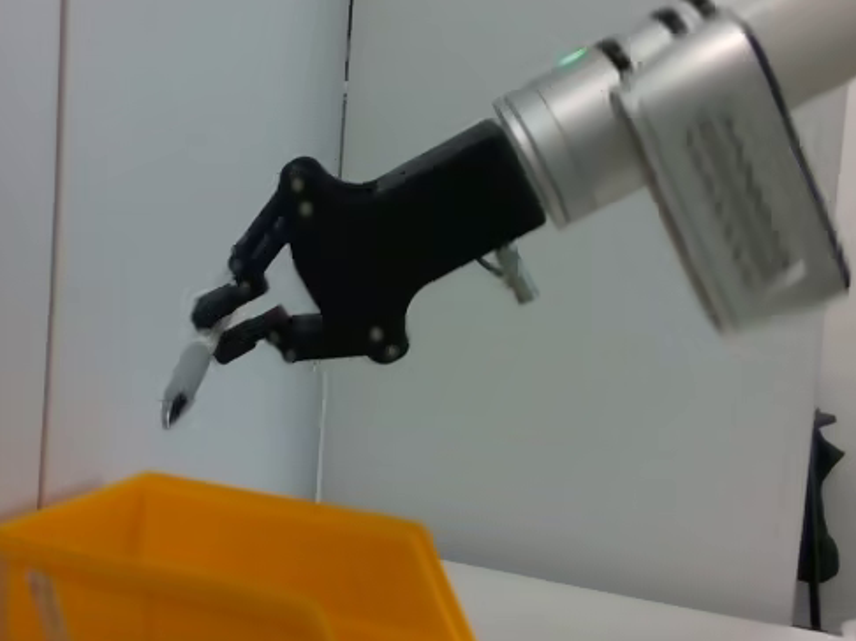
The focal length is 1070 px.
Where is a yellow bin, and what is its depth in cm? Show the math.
Pixel: (349, 594)
Opposite edges: (9, 591), (451, 591)
Span in the image = 451 − 9 = 442 px
True span ≈ 22.8 cm
Distance = focal length × true span ÷ span in the image = 1070 × 22.8 ÷ 442 = 55.2 cm
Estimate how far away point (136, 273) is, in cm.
67.5
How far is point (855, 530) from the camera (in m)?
2.456
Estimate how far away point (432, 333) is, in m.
0.926
